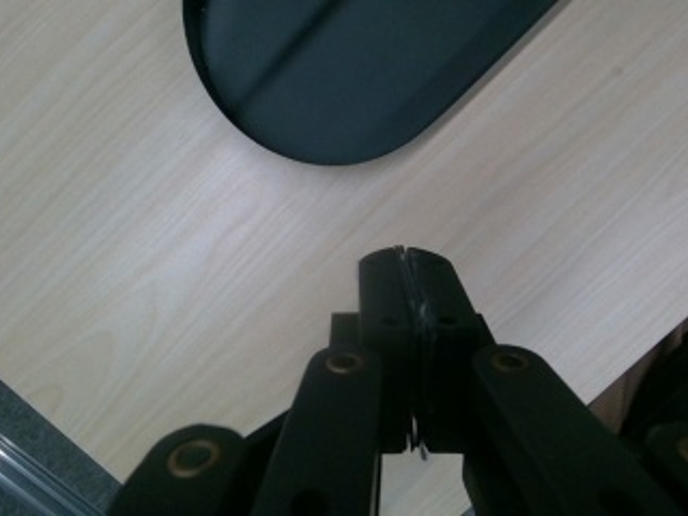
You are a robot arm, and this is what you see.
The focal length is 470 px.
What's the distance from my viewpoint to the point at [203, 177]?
Approximately 27.9 centimeters

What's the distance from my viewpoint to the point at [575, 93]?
Approximately 27.4 centimeters

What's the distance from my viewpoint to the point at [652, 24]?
Approximately 26.9 centimeters

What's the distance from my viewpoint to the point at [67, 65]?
Approximately 27.0 centimeters

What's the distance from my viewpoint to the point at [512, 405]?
Approximately 6.2 centimeters

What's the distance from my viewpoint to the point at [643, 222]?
Approximately 28.6 centimeters

